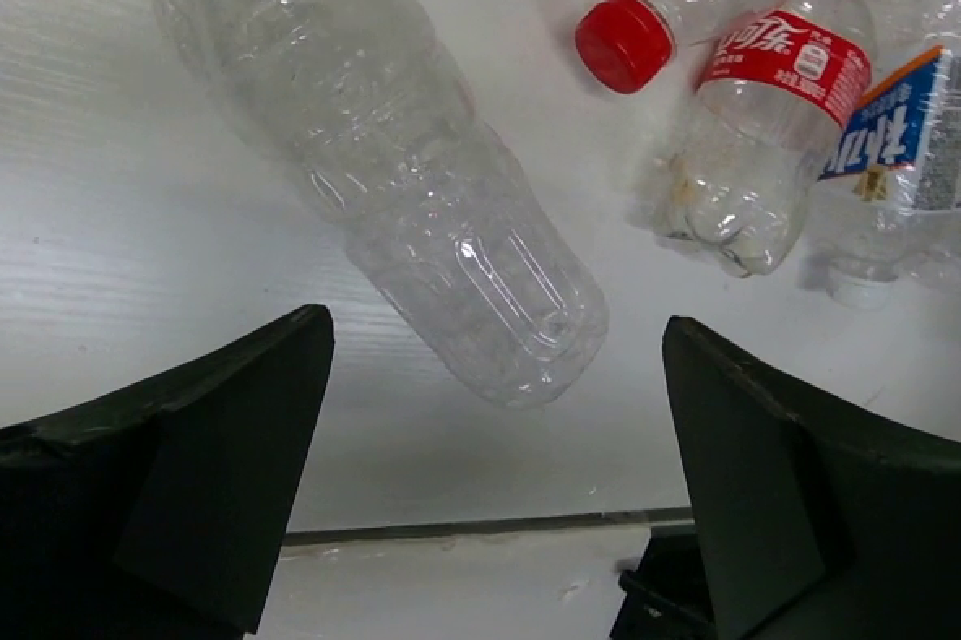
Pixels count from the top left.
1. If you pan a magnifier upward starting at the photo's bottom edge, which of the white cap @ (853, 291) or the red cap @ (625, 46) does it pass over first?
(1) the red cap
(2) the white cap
2
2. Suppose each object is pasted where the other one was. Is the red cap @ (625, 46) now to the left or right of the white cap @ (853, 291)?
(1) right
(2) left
1
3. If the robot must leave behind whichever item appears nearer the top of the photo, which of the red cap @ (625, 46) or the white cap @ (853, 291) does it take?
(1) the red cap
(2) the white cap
2
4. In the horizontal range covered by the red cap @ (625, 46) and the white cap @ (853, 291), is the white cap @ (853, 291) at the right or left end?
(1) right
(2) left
1
